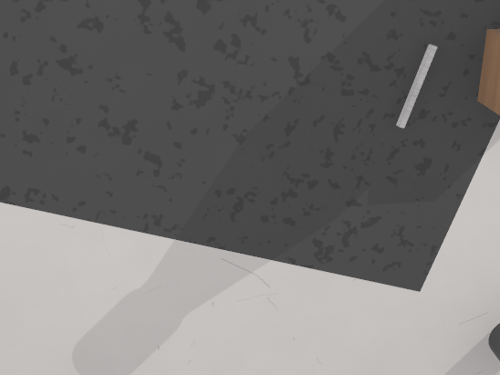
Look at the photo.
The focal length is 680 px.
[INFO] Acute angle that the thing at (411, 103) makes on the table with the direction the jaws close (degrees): 73
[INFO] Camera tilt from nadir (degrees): 25
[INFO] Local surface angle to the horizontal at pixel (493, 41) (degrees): 90
